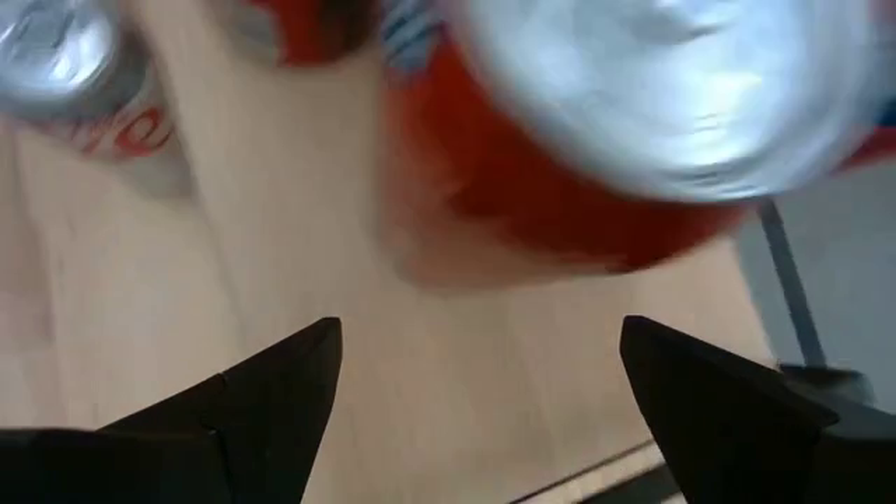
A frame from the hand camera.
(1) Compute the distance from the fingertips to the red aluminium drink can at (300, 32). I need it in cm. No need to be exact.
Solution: 10
